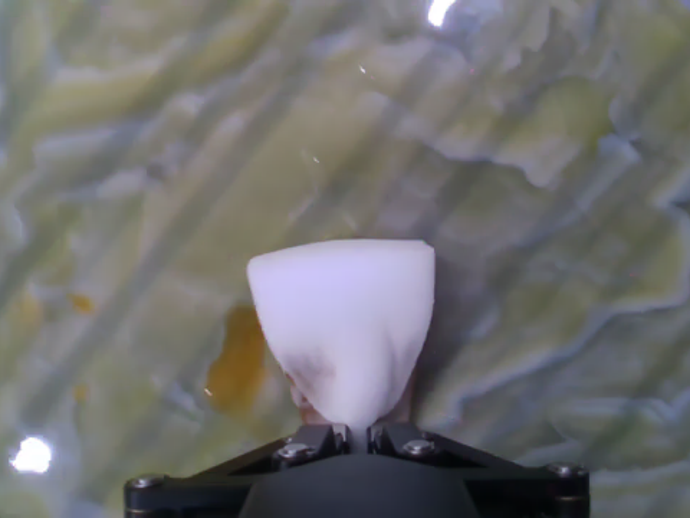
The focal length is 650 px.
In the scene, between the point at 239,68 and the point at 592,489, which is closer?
the point at 239,68

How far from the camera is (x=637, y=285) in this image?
0.895 ft

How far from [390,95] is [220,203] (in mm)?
82

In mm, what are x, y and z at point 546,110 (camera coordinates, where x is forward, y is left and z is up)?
(265, -83, 61)

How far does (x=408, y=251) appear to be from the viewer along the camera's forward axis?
8.28 inches

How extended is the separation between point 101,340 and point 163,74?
0.110m

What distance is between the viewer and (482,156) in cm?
26.6

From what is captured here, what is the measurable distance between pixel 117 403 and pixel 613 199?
223mm

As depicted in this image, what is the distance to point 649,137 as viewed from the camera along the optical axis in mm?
267

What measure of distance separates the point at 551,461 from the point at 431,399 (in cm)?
5.9

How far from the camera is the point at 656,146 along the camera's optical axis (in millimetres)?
268

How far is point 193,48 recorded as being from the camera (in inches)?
10.23

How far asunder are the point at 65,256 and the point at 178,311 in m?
0.050

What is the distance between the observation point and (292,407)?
0.901 feet

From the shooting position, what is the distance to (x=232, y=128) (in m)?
0.263

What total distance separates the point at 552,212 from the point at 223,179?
0.449ft

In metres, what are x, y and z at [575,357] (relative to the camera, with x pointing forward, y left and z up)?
(0.275, -0.099, -0.042)

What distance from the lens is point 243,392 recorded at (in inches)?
10.76

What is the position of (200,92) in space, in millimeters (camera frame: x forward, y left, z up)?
(262, 58, 66)
